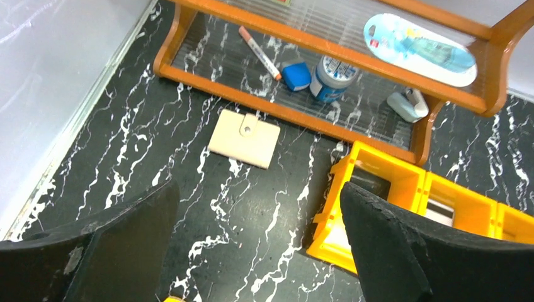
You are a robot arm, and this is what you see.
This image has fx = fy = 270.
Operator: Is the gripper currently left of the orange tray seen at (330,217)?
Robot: Yes.
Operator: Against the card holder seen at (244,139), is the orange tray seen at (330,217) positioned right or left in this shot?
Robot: Right.
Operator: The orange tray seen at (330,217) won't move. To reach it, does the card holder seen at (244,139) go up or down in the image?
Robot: Down.
